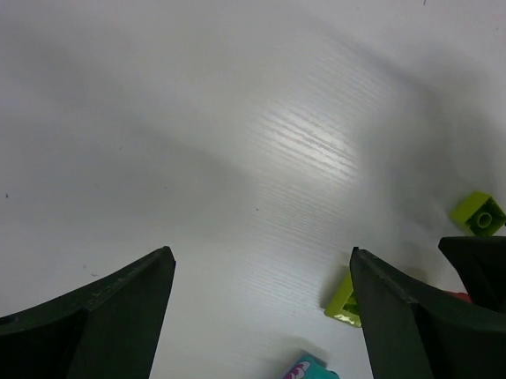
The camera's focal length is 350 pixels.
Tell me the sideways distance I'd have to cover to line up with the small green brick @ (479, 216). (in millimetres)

176mm to the right

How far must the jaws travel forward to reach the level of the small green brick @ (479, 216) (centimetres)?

9.7cm

